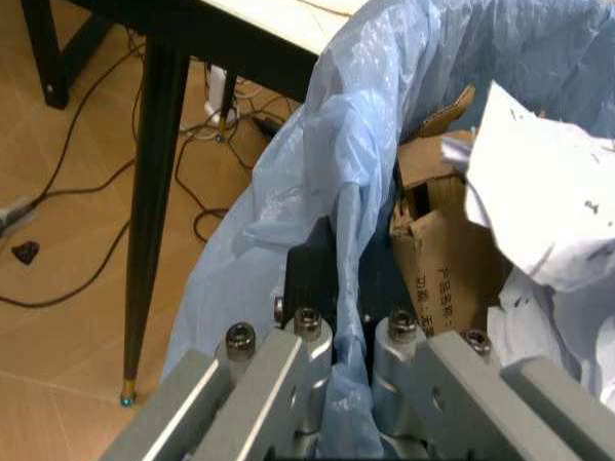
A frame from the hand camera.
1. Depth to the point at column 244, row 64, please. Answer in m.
Around 0.290 metres.
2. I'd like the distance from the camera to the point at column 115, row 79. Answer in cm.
127.5 centimetres, roughly.
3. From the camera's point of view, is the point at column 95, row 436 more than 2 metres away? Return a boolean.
False
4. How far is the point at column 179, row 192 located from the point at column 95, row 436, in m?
Around 0.588 metres, point to point.
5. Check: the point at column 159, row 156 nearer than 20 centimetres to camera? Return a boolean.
False
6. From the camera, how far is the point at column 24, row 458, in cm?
67.7 centimetres.
